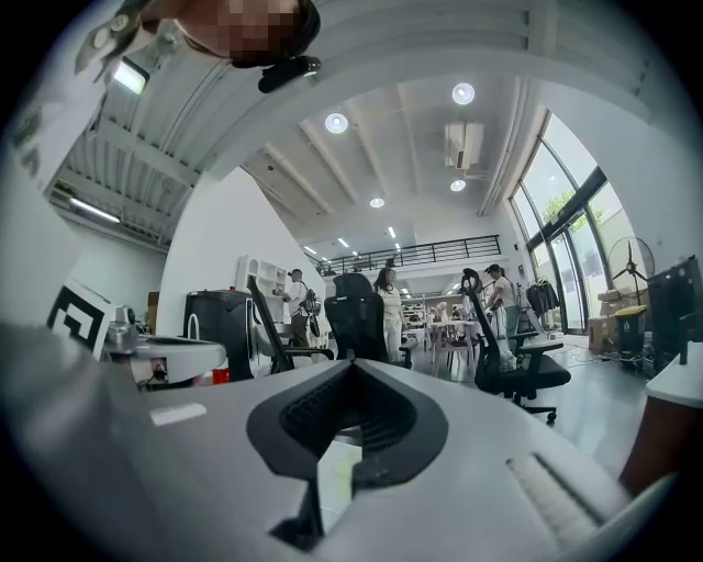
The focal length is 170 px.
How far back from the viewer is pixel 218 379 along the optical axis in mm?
395

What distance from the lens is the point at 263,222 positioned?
9.882 feet

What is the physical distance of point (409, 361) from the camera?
1.05 m

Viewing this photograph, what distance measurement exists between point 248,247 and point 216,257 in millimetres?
661

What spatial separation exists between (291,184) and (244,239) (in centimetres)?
425.9

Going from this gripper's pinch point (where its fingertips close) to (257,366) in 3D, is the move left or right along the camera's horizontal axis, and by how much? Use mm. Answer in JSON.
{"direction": "left", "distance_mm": 878}

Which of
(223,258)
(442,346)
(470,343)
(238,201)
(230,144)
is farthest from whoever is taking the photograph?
(238,201)

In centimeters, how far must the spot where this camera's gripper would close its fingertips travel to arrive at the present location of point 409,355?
114.6

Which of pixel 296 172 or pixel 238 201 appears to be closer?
pixel 238 201

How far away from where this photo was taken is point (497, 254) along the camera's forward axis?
4.63 meters

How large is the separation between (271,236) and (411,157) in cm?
487.0

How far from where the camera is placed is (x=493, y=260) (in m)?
4.57

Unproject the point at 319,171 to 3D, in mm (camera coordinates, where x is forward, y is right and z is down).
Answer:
(5391, -1313, -3884)

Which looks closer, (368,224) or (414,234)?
(414,234)

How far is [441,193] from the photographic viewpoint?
574.1 centimetres

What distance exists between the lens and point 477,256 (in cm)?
487.2

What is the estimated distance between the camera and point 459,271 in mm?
5049

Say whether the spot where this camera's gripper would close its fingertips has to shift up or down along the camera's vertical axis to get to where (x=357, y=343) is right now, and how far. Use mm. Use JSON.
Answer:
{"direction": "down", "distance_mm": 382}

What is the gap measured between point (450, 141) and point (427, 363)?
5.15 m

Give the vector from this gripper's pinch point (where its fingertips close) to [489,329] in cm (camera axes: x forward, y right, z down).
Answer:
(63.8, 75.3, 23.9)

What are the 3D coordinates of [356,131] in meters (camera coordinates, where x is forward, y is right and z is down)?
(3.903, 0.046, -4.293)

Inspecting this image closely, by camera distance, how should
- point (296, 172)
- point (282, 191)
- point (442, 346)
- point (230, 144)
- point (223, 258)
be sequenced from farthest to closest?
point (282, 191)
point (296, 172)
point (223, 258)
point (442, 346)
point (230, 144)

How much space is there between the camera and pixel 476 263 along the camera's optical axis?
4.82 metres

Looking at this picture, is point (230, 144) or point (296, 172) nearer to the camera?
point (230, 144)

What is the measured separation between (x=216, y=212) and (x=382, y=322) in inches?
111.01

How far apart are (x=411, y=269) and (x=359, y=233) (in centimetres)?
267.8

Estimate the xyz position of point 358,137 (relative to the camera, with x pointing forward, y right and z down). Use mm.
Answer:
(4166, 115, -4282)
